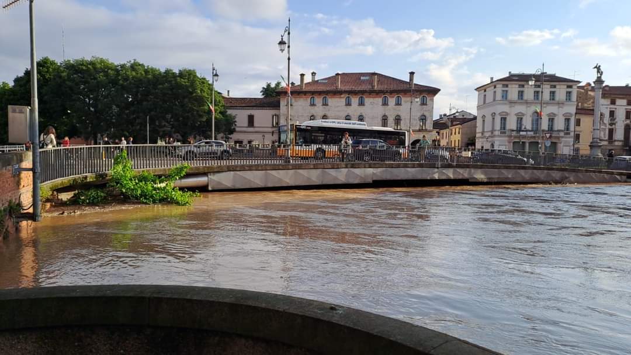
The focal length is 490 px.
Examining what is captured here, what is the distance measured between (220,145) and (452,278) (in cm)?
1398

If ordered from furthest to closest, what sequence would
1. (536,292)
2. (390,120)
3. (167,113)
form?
1. (390,120)
2. (167,113)
3. (536,292)

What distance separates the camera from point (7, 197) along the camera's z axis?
414 inches

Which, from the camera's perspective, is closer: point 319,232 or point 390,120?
point 319,232

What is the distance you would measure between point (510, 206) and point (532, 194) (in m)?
6.02

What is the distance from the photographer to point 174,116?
2104 inches

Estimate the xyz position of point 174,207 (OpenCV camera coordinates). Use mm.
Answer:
(-4457, 941, 15617)

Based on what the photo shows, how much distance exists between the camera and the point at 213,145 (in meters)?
20.0

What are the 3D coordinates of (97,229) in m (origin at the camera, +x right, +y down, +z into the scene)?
(-4.99, 1.19, 11.34)

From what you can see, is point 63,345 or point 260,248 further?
point 260,248

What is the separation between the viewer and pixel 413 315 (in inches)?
229

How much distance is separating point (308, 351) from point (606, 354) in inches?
145

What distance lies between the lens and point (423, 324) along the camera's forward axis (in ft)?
18.0

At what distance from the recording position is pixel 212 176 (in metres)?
19.6

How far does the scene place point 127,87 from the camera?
51562 millimetres

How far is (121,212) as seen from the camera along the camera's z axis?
14148mm

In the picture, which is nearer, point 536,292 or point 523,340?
point 523,340

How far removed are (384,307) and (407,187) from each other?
2040 cm

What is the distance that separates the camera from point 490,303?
6.38 meters

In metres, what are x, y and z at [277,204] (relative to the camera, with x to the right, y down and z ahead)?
(-1.33, 0.95, 17.17)

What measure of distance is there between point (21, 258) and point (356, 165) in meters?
16.6

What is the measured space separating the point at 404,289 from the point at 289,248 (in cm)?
329

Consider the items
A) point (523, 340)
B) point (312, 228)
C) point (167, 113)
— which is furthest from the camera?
point (167, 113)
